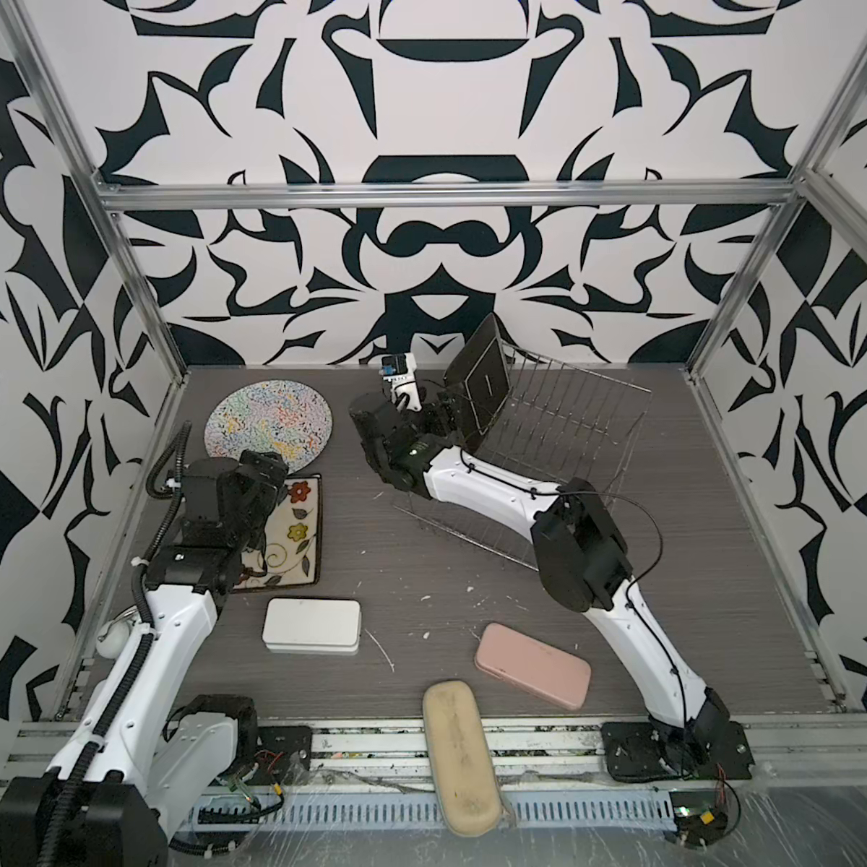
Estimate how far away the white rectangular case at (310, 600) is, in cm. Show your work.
Endpoints: (263, 602), (357, 597)
Real span: about 14.5 cm
Span in pixels = sqrt((357 - 263)^2 + (602 - 597)^2) = 94 px
Focal length: about 550 px
Distance from the camera = focal length * real span / span in pixels = 550 * 14.5 / 94 = 84.8 cm
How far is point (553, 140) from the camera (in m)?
0.908
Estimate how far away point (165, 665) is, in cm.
48.0
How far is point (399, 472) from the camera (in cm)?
74.6
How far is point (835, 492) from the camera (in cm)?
87.7
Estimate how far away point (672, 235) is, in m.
1.046
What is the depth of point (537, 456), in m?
1.037
